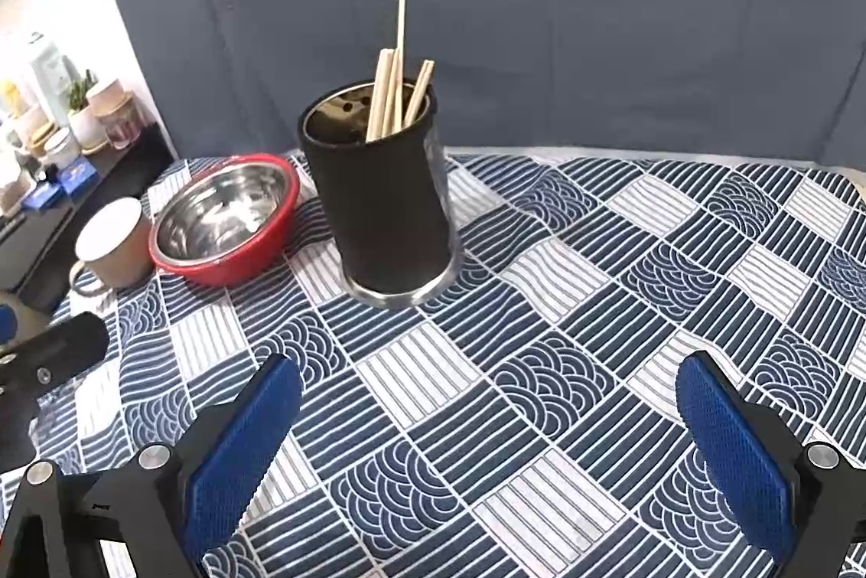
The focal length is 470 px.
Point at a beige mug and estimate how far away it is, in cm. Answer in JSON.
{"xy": [111, 246], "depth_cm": 39.0}
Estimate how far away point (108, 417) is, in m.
0.311
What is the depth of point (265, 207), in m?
0.472
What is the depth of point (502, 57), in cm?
47.3
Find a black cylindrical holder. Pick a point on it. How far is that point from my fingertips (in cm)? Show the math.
Where the fingertips would meet: at (486, 356), depth ~ 12.9 cm
Black cylindrical holder: at (383, 191), depth ~ 33.0 cm
Ahead = object depth - fingertip depth = 33.0 - 12.9 = 20.1 cm
Right of the fingertips ~ -7.1 cm
Down from the fingertips ~ -6.1 cm
Straight-line distance = sqrt(ahead**2 + right**2 + down**2) = sqrt(20.1**2 + (-7.1)**2 + (-6.1)**2) = 22.2 cm
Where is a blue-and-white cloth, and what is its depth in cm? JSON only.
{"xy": [489, 513], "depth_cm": 26.9}
